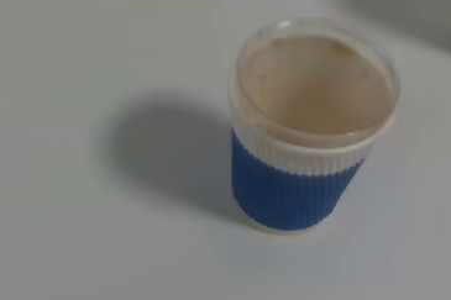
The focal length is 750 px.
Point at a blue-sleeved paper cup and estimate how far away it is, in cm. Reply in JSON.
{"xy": [297, 158], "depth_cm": 33.8}
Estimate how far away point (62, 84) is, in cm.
47.7
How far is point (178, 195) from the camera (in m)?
0.420
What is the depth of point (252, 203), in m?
0.394
